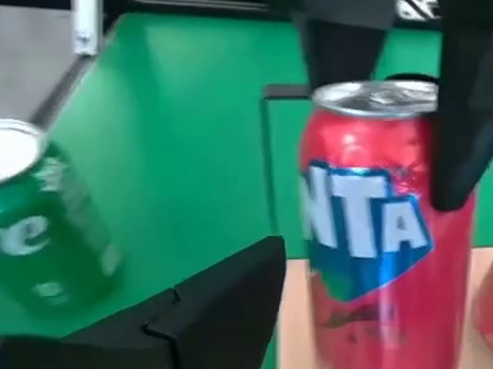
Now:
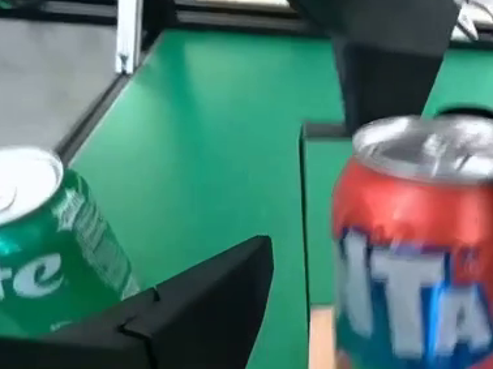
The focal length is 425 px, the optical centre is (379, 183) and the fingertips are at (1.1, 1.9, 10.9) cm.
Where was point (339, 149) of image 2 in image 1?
[300, 105]
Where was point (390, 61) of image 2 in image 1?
[343, 33]
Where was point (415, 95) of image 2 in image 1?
[364, 61]
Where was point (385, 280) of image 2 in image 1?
[342, 200]
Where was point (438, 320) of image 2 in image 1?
[385, 228]
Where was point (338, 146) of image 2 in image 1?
[299, 103]
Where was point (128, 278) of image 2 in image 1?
[108, 243]
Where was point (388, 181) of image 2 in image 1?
[342, 122]
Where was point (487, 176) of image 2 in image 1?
[415, 112]
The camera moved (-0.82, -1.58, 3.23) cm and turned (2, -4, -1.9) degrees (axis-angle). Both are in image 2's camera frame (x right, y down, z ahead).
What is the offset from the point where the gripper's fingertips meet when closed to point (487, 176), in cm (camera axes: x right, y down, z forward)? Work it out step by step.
In image 1: (415, 112)
Lens distortion: small
Without the rotation = (415, 112) rotated by (-2, 4, 1.9) degrees = (447, 128)
Shift in y = 128 − 176 = -48 px
Pixels from centre = 128 − 183 = -55 px
Depth = (focal length × move down − pixels from centre × move ahead) / shift = (425 × (-1.58) − (-55) × 3.23) / (-48) = (-671.5 − (-177.65)) / (-48) = -493.85 / (-48) = 10.3 cm
Right of the camera = (x − centre x) × depth / focal length = (487 − 379) × 10.3 / 425 = 2.6 cm
Down from the camera = (y − centre y) × depth / focal length = (176 − 183) × 10.3 / 425 = -0.2 cm
Offset = (right, down, depth) − fingertips = (2.6, -0.2, 10.3) − (1.1, 1.9, 10.9) = (1.5, -2.1, -0.6) cm
Between the fingers? no
